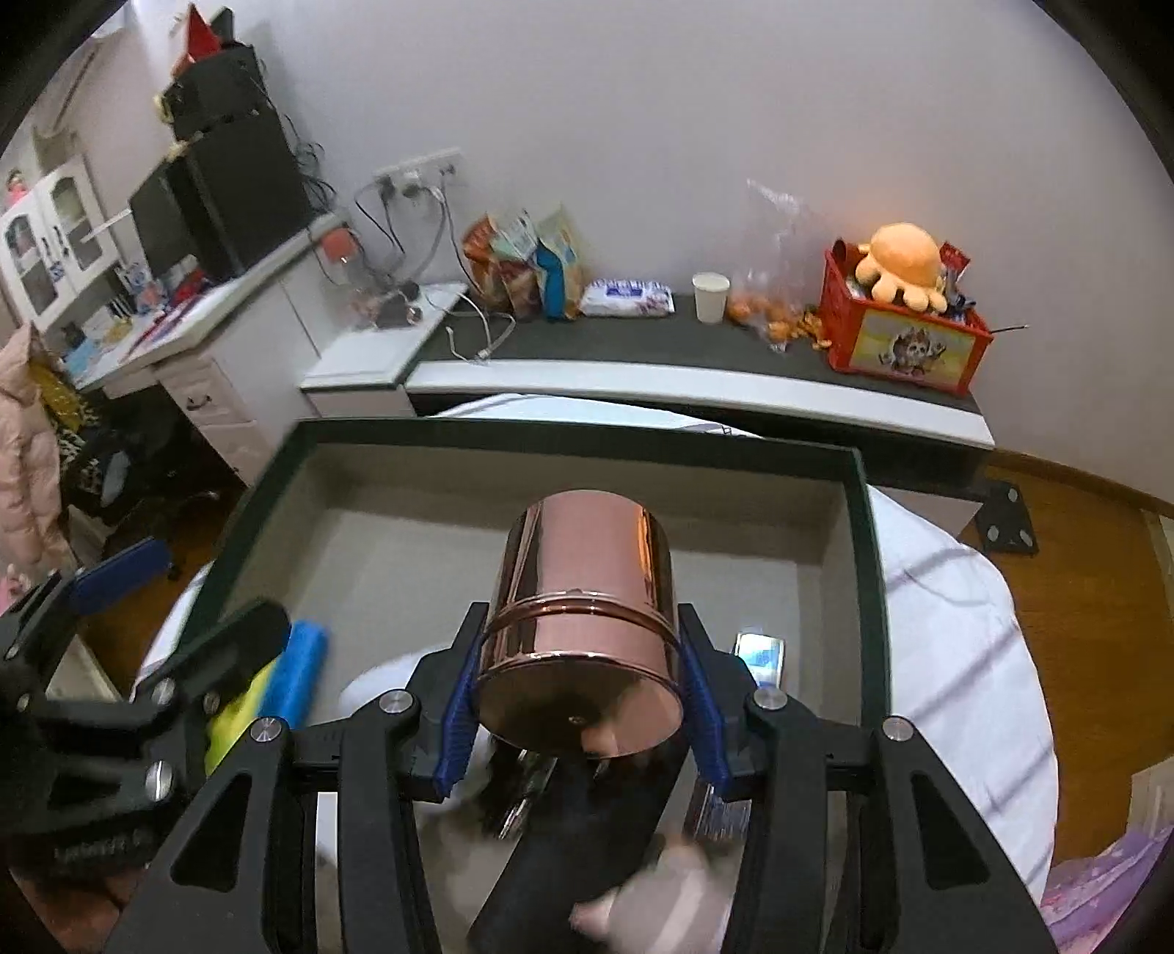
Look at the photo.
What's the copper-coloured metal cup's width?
roughly 0.040m
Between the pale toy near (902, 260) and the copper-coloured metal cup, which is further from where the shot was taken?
the pale toy
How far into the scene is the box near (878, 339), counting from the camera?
roughly 0.644m
